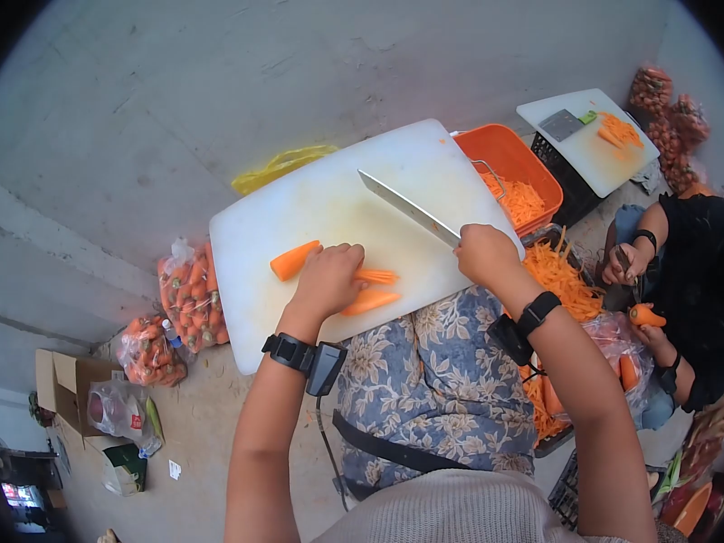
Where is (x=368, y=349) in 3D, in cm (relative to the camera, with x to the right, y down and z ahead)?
(1.0, 12.5, 43.7)

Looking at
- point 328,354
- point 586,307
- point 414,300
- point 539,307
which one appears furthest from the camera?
point 586,307

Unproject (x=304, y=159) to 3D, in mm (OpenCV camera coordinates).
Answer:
(-158, -309, 713)

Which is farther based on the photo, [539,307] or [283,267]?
[283,267]

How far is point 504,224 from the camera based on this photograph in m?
0.436

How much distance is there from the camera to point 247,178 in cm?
73.0

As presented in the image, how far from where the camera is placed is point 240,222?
52.1cm

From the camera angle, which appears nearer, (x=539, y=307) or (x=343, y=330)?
(x=539, y=307)

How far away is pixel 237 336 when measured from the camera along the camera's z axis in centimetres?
47.5

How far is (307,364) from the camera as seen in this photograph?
12.84 inches

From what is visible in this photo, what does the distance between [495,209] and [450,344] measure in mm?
250

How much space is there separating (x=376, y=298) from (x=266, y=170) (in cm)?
51.9

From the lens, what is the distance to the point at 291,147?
0.723 metres

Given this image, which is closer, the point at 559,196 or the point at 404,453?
the point at 404,453

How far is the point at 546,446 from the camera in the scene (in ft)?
1.479

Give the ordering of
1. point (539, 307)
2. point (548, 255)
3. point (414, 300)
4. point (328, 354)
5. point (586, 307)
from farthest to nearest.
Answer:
point (548, 255) > point (586, 307) > point (414, 300) > point (328, 354) > point (539, 307)

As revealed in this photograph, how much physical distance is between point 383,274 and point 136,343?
89.7cm

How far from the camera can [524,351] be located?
0.291 metres

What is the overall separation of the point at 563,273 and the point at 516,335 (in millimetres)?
428

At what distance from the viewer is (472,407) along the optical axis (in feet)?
1.251

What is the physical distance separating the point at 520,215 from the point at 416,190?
387 millimetres

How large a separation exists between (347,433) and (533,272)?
0.580 metres

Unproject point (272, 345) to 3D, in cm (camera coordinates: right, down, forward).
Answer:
(-11.1, 9.1, 32.2)
